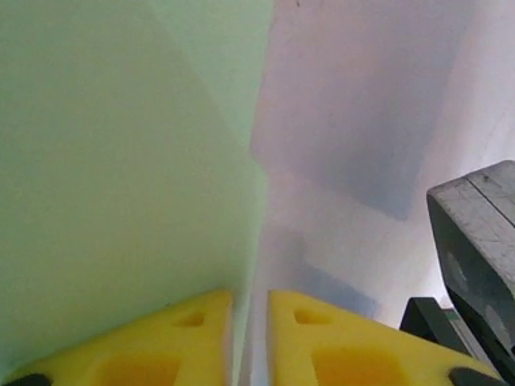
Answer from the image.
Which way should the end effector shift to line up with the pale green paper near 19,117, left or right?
Left.
